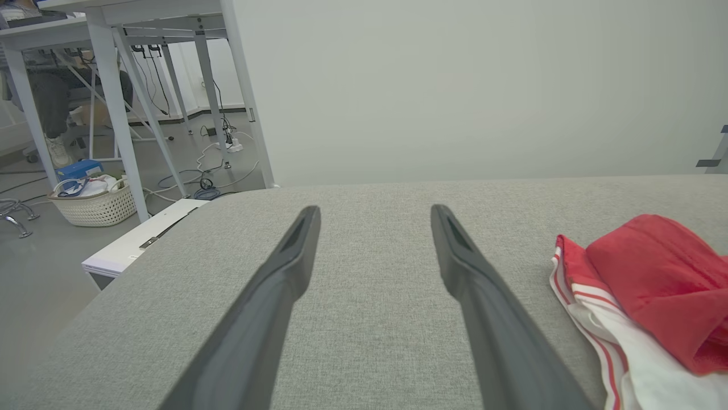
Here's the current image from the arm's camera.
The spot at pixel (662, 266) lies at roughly 0.193 m from the camera.
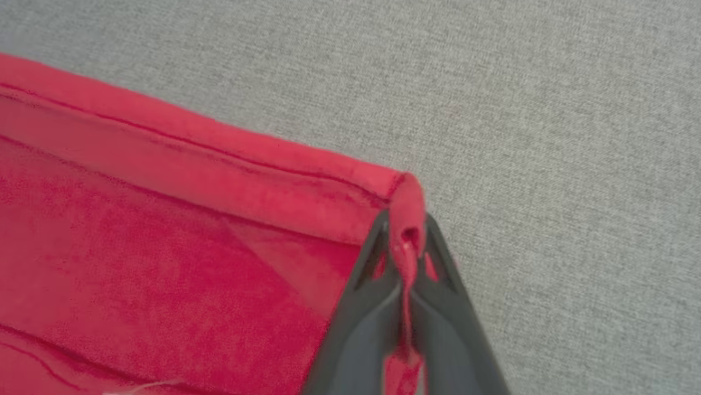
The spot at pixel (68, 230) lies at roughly 0.186 m from the camera.
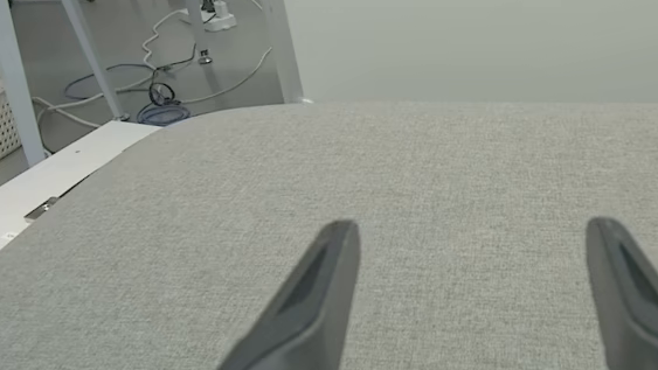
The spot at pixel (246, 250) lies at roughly 0.325 m from the camera.
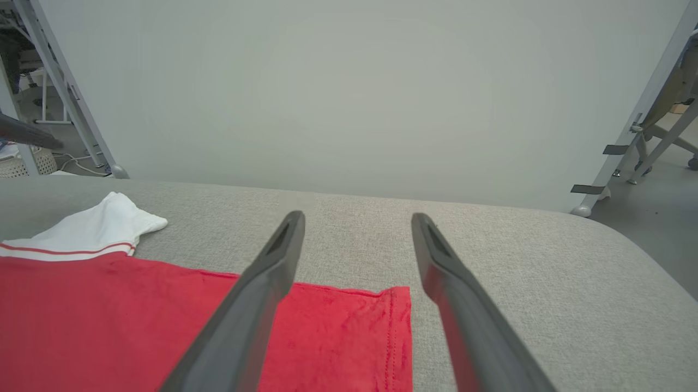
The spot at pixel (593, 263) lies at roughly 0.279 m from the camera.
